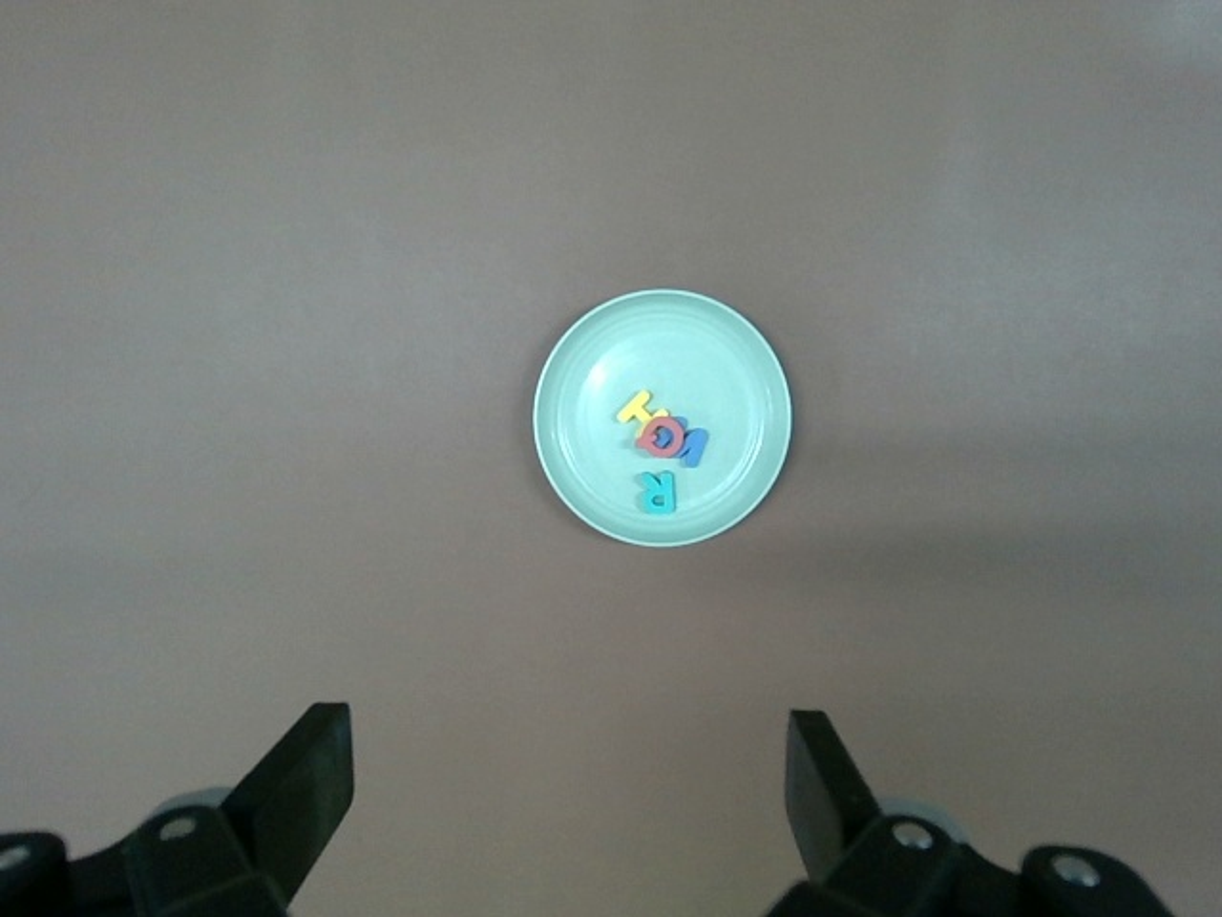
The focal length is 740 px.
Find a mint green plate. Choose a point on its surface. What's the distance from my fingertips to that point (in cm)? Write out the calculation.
Where the fingertips would meet: pixel (570, 746), depth ≈ 16.4 cm
Mint green plate: pixel (676, 344), depth ≈ 58.6 cm
Ahead = object depth - fingertip depth = 58.6 - 16.4 = 42.2 cm
Right of the fingertips ≈ 5.8 cm
Down from the fingertips ≈ -15.8 cm
Straight-line distance = √(ahead² + right² + down²) = √(42.2² + 5.8² + (-15.8)²) = 45.4 cm
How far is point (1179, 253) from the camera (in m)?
0.577
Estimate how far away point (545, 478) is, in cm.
60.7
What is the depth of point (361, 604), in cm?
62.4
